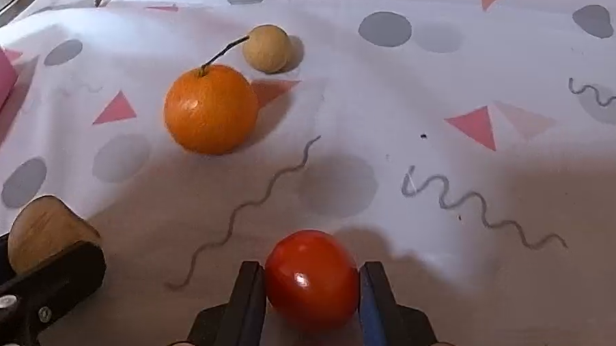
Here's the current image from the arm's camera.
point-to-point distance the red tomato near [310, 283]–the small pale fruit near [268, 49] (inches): 5.2
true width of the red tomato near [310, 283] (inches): 1.2
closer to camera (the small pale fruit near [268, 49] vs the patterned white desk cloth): patterned white desk cloth
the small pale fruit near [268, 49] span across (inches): 1.0
